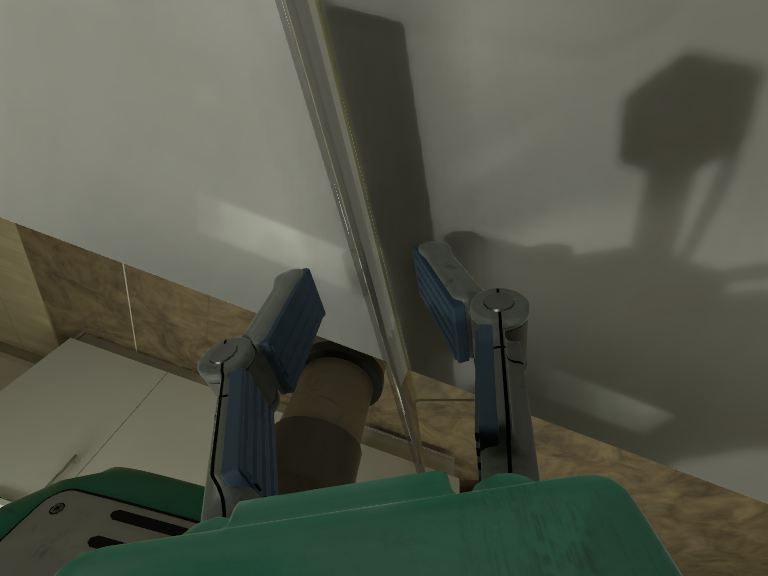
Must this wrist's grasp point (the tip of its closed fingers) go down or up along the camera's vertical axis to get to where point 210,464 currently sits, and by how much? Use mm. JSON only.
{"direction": "down", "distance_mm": 32}

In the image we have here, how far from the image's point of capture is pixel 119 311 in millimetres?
1822

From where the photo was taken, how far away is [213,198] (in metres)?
0.155

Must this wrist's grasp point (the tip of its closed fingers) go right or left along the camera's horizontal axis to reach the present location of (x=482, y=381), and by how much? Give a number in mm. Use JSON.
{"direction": "right", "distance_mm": 27}

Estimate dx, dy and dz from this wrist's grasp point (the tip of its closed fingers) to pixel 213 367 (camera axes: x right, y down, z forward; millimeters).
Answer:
(-39, 18, -36)

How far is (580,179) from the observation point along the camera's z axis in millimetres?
126

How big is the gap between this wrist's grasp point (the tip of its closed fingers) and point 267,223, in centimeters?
6.6

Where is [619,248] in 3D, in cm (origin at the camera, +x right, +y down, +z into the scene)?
(9.5, -1.6, 13.8)

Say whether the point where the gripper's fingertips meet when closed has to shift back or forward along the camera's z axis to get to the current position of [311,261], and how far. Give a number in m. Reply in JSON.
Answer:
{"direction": "forward", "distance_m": 0.040}

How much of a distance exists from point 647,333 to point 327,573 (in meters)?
0.177

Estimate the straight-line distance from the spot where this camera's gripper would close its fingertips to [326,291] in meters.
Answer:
0.054

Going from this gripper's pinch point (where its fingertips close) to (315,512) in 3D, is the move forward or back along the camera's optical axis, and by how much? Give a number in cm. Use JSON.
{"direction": "back", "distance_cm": 8.1}

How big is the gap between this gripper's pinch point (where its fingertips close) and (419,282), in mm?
21

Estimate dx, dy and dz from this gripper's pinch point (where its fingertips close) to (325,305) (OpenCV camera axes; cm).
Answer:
(-2.5, 0.7, 5.4)

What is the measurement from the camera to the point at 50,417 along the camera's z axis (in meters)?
1.599

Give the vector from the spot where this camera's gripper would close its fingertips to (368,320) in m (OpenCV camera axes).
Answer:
(-0.002, 0.015, 0.055)

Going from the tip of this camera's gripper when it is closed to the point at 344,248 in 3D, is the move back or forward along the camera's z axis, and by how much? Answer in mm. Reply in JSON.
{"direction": "forward", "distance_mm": 32}

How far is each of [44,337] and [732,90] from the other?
295.3 cm

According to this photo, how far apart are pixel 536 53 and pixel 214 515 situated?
0.147 meters

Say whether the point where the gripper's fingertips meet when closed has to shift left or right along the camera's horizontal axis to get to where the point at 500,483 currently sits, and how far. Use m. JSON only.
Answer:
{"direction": "right", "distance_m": 0.025}
